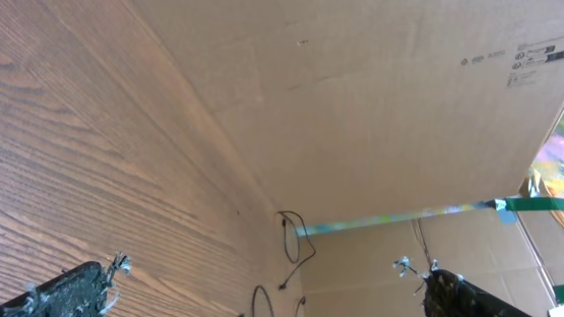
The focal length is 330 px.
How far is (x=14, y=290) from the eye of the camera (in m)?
0.237

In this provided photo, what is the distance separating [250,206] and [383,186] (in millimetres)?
443

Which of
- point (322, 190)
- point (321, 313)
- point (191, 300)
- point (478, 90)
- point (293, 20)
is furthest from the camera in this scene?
point (321, 313)

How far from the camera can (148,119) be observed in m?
0.465

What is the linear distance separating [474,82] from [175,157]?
61.6 centimetres

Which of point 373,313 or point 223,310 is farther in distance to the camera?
point 373,313

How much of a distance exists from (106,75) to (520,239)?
125.1 centimetres

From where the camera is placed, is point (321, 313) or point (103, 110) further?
point (321, 313)

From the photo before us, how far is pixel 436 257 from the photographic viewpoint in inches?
44.14

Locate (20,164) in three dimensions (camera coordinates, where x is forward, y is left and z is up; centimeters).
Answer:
(26.4, 21.8, -0.5)

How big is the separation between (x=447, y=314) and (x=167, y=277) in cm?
40.9

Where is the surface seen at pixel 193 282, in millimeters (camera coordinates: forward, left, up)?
(485, 133, -187)

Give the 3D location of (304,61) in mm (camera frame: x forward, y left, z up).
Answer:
(627, -41, 182)

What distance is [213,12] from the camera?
530mm

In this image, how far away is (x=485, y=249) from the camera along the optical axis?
1.093m

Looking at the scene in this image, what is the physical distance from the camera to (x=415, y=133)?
0.825 m

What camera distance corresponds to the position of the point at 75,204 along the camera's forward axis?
30.9 centimetres

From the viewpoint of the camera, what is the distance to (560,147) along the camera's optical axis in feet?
3.959

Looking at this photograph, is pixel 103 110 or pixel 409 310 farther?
pixel 409 310

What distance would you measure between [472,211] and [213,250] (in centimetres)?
98.5

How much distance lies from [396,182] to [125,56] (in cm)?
83.0

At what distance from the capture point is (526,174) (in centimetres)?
101.2

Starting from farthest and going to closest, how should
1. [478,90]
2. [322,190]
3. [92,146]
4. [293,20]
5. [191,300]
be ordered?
[322,190], [478,90], [293,20], [191,300], [92,146]
